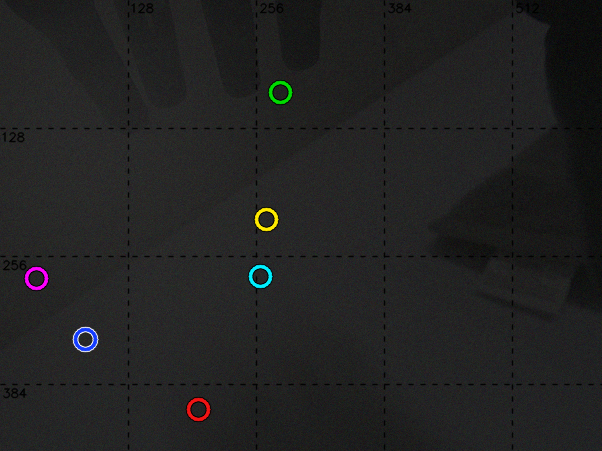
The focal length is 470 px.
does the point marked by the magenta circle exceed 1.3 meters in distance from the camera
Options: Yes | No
No
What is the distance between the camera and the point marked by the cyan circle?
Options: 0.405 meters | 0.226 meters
0.405 meters
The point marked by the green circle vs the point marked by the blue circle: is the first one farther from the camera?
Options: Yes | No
Yes
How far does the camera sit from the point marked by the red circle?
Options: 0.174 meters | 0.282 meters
0.282 meters
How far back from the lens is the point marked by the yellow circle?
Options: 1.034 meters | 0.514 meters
0.514 meters
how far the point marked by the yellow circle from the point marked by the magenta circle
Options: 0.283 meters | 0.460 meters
0.283 meters
